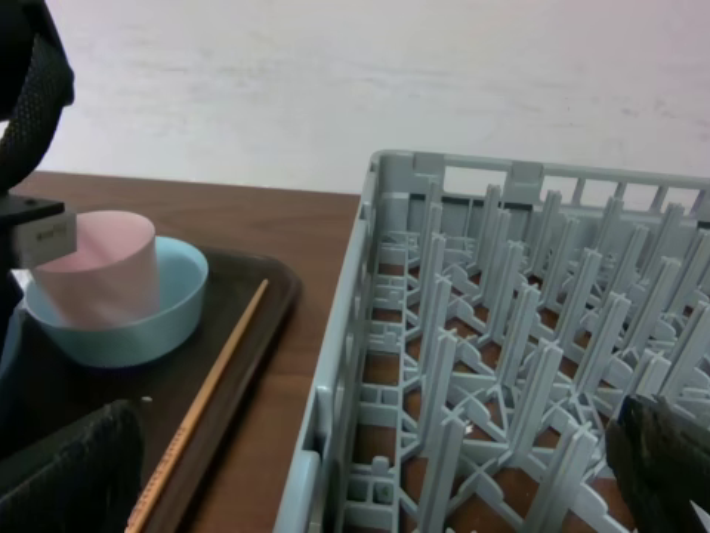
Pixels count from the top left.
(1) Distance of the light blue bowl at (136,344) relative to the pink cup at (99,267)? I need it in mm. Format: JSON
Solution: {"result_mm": 62}
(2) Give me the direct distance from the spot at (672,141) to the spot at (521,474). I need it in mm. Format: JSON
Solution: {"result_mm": 474}
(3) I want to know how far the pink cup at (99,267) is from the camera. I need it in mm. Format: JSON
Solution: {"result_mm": 280}
